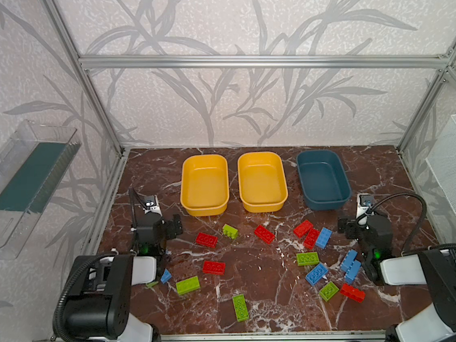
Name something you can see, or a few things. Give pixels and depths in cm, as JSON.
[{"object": "red lego", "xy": [301, 229], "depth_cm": 97.8}, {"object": "blue lego beside red pair", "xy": [326, 233], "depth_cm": 96.4}, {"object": "dark teal plastic bin", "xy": [324, 180], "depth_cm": 114.6}, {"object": "green lego", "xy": [303, 259], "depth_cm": 90.9}, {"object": "long green lego", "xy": [241, 307], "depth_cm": 81.8}, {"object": "blue lego", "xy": [317, 273], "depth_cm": 88.3}]
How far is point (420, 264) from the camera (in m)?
0.530
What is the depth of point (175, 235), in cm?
88.1
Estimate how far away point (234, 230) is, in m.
0.962
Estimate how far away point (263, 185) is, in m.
1.096
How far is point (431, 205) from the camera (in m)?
1.100
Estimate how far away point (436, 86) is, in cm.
101.8
